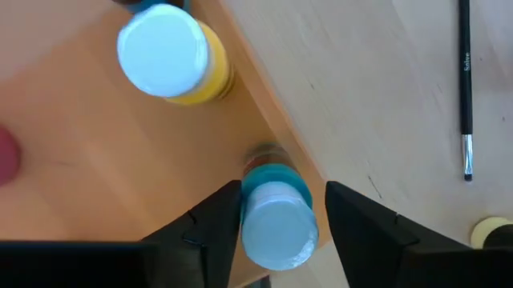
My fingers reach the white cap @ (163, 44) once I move 0.038 meters left, 0.058 meters up and 0.016 meters back.
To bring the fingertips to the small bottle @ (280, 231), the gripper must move 0.003 meters left, 0.002 meters down and 0.024 meters back.
